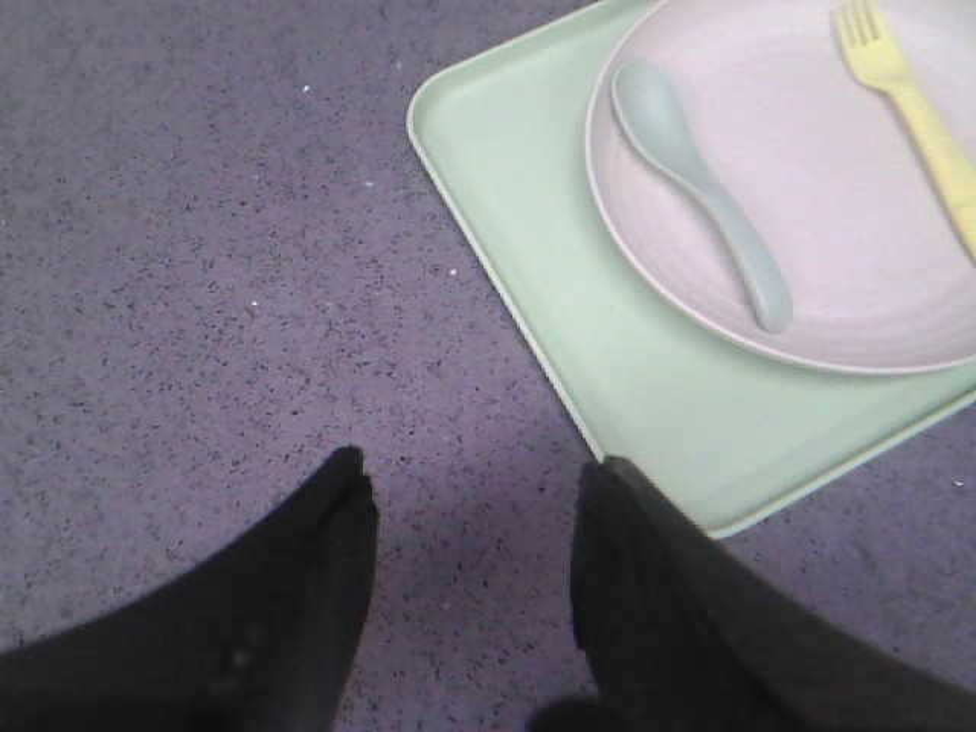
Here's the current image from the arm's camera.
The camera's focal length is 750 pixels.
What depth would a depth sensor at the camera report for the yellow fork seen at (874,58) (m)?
About 0.383 m
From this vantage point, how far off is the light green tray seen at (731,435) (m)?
About 0.308 m
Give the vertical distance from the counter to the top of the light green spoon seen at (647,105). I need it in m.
About 0.026 m
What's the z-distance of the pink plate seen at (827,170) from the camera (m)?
About 0.359 m
